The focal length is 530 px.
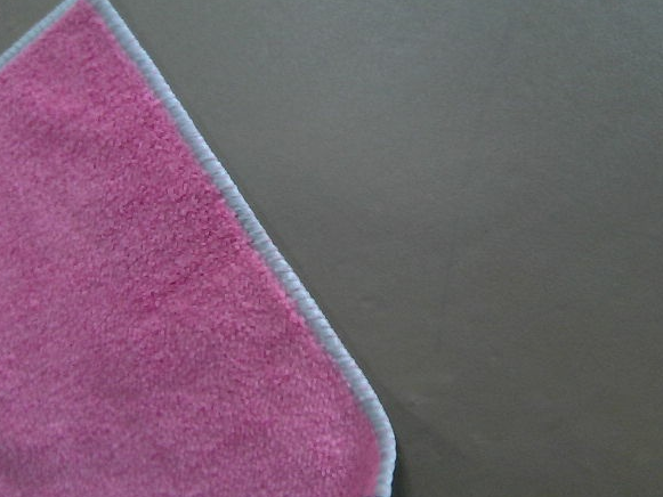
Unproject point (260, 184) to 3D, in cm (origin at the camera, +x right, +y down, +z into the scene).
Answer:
(-2.6, -2.3, 19.1)

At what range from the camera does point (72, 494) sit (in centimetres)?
19.6

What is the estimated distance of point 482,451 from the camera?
0.169 metres

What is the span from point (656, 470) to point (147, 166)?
0.198 metres

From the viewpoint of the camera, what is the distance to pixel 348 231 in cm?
18.3

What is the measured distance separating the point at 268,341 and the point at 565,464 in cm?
10.3

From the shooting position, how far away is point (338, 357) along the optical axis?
176mm

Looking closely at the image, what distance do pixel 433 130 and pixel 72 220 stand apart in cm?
13.9

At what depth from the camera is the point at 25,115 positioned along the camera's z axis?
0.695ft

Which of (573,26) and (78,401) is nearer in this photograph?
(573,26)

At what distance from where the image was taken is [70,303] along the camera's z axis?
0.661 ft

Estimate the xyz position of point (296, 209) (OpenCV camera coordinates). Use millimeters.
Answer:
(-13, -14, 187)

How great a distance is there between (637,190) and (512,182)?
3.8cm

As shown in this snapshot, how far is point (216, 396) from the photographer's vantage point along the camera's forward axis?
0.609 ft

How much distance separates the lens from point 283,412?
0.180 metres

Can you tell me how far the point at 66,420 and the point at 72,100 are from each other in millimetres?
122

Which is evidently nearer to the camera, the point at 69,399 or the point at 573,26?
the point at 573,26

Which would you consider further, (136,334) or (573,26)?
(136,334)

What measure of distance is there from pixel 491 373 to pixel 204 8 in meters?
0.168

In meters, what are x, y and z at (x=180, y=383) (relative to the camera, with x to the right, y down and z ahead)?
(-0.054, 0.048, 0.189)

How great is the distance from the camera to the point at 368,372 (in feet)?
0.584
